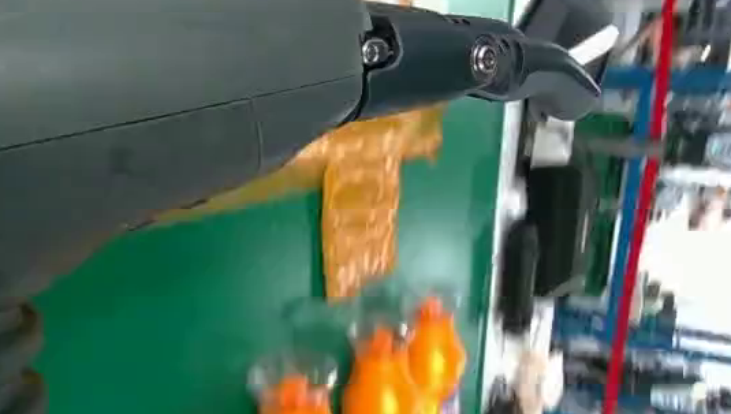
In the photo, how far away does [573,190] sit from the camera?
3.386 ft

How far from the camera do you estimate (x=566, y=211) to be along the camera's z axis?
1.031 m

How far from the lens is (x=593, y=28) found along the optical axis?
0.993m

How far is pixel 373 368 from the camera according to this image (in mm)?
530

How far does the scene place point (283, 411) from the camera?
16.48 inches
